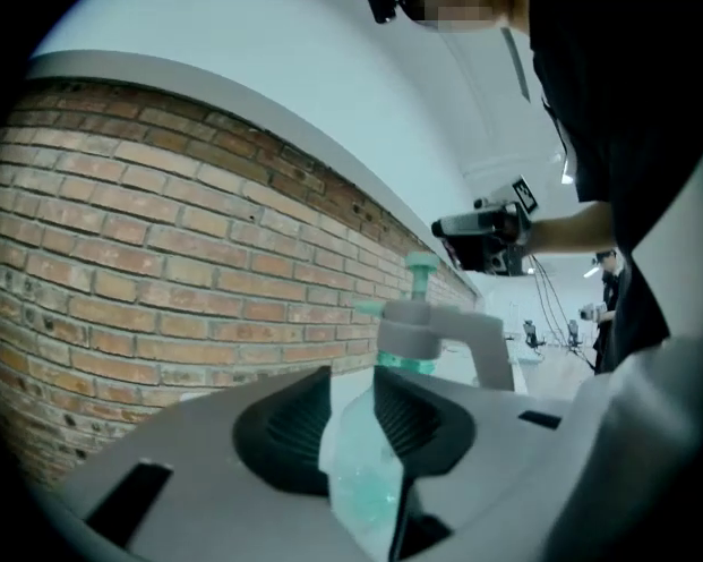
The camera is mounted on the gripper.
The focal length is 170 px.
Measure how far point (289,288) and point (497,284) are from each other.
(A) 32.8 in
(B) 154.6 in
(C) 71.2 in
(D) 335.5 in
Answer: B
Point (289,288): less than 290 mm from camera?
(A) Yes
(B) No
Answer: B
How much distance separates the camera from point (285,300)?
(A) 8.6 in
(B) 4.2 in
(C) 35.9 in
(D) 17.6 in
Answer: D
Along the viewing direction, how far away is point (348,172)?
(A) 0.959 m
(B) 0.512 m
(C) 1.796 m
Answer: B
